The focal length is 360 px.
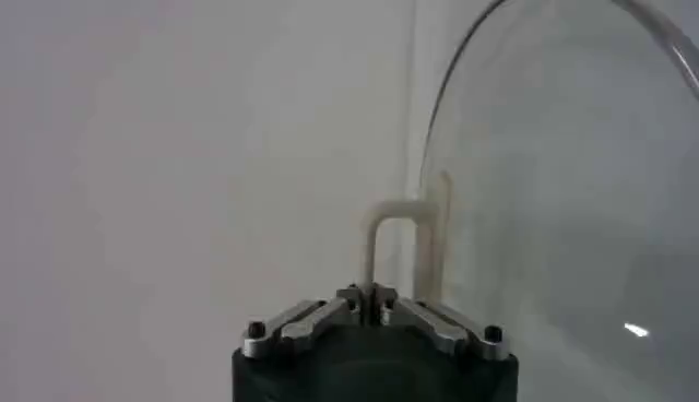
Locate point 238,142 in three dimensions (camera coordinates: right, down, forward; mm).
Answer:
(-165, -93, 533)

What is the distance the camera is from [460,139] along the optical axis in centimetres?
32.4

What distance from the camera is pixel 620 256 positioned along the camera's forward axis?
0.458 ft

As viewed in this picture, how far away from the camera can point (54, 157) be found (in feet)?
1.804

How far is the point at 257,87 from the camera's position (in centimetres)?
51.7

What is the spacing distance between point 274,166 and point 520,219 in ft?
1.286

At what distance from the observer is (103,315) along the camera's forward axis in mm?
602

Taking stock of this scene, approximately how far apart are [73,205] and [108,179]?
75 millimetres

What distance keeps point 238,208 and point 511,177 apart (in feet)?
1.395

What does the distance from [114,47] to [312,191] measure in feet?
1.142

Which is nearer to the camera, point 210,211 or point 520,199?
point 520,199

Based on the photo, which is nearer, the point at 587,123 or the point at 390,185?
the point at 587,123

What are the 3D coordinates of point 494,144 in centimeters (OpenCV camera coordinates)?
(10.2, -4.3, 25.5)

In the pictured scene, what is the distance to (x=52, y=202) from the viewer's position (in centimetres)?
56.6

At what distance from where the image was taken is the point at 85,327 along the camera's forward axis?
607 mm

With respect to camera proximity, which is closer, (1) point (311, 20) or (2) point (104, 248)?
(1) point (311, 20)

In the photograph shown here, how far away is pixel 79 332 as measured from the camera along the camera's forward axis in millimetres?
613

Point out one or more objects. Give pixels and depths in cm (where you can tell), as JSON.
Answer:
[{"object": "cream bar handle", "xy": [370, 249]}, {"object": "cover", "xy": [568, 197], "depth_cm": 17.1}]
